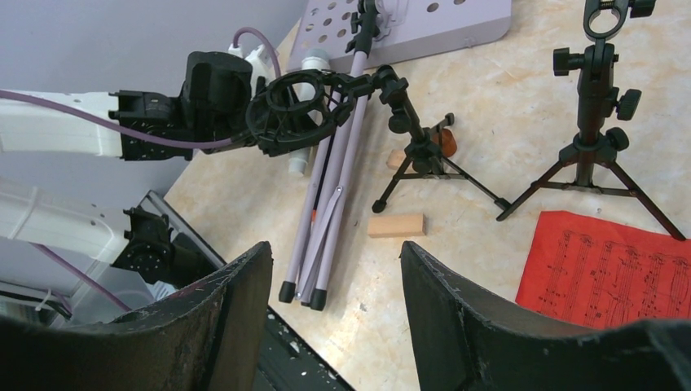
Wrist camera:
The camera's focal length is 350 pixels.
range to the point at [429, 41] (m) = 0.551
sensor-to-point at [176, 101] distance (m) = 0.422
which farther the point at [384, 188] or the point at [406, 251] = point at [384, 188]
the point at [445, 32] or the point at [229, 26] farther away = point at [229, 26]
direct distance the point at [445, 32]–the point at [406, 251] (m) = 0.494
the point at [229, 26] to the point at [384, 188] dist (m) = 0.579
